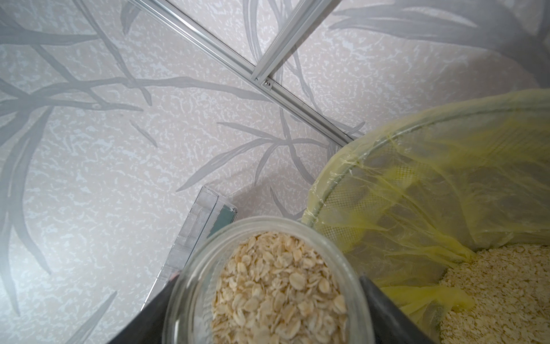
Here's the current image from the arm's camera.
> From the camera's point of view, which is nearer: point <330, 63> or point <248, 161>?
Point <330, 63>
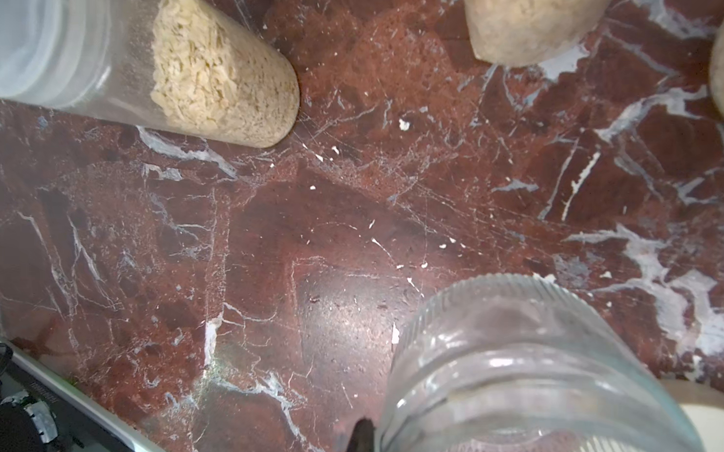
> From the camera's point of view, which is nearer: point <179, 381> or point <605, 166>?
Point <605, 166>
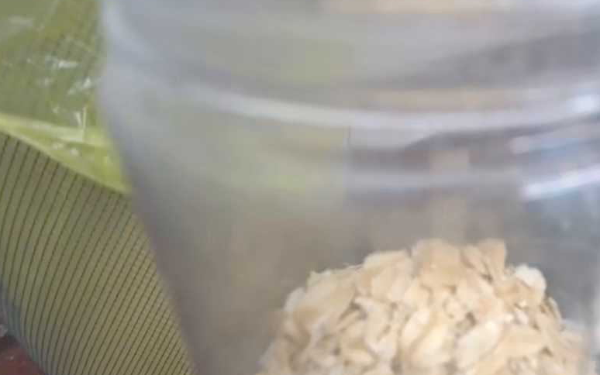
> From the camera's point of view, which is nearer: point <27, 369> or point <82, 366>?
Point <82, 366>
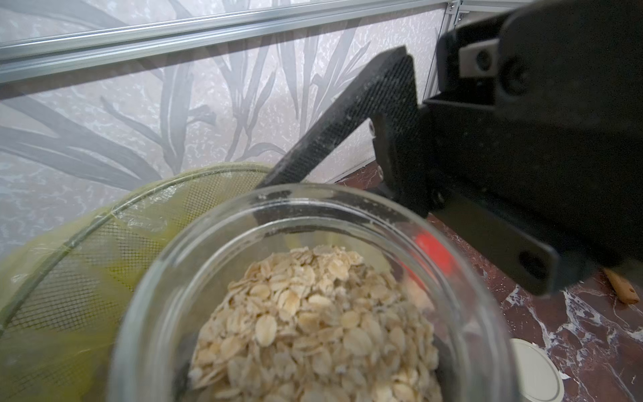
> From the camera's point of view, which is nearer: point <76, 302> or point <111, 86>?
Point <76, 302>
